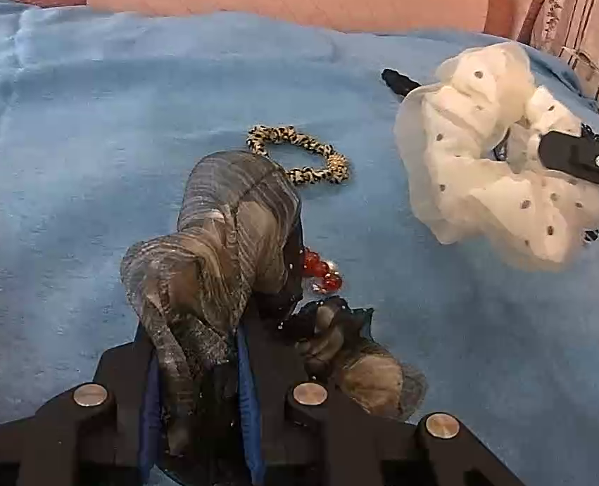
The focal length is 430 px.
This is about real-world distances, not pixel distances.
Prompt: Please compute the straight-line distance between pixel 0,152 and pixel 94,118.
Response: 68 mm

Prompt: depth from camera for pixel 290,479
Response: 71 mm

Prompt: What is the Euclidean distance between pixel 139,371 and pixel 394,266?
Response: 174 mm

